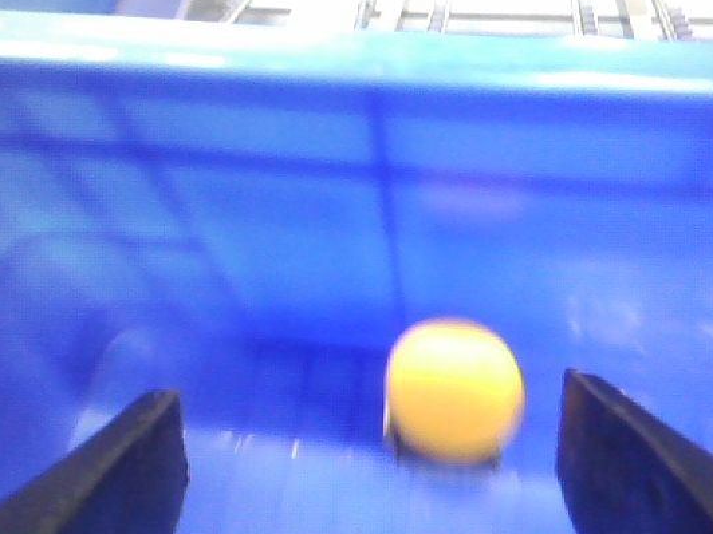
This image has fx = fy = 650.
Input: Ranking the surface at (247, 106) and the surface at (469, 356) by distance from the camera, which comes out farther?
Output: The surface at (469, 356) is farther.
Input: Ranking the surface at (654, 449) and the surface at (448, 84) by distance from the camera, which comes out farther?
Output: The surface at (448, 84) is farther.
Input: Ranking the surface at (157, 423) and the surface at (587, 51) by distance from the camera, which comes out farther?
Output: The surface at (587, 51) is farther.
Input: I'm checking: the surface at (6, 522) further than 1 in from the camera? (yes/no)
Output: Yes
